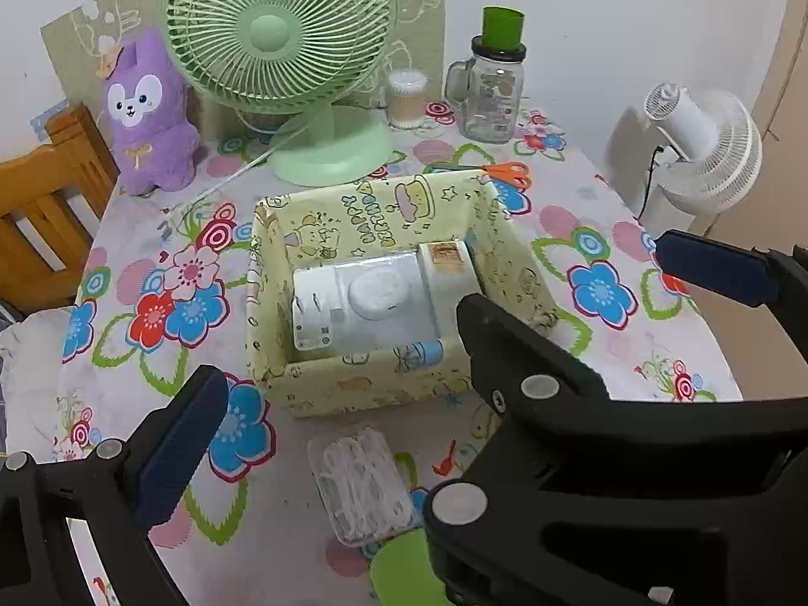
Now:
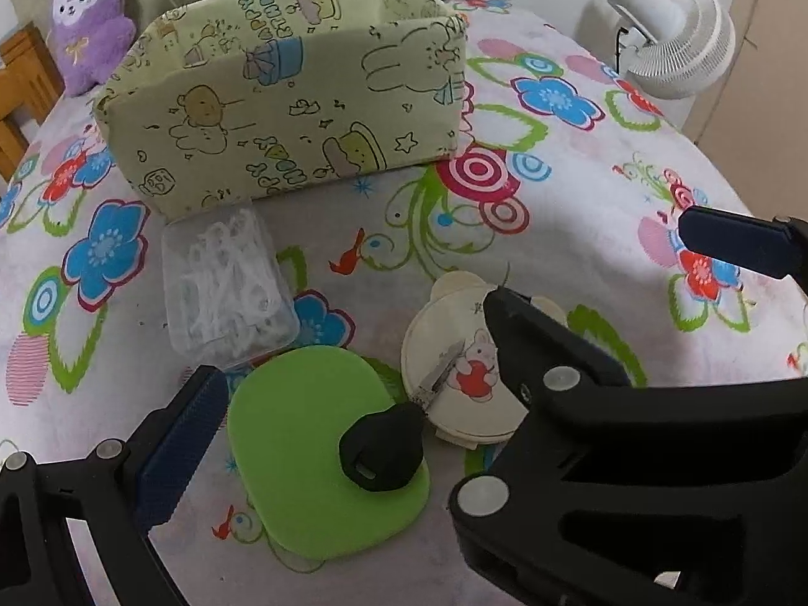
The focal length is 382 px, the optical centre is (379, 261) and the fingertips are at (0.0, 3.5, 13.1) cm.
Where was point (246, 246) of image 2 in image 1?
[376, 462]
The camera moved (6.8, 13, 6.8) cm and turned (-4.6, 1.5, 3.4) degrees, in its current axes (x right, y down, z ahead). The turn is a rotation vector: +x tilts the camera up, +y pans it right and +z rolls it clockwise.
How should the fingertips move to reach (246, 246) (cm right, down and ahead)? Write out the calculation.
In image 1: (376, 462)
Lens distortion: too large to triangulate
Depth ~ 18.4 cm
Right of the camera ~ -6.7 cm
Down from the camera ~ -0.7 cm
From the fingertips = (right, down, depth) - fingertips = (-6.7, -0.7, 18.4) - (0.0, 3.5, 13.1) = (-6.7, -4.2, 5.3) cm
Between the fingers? no
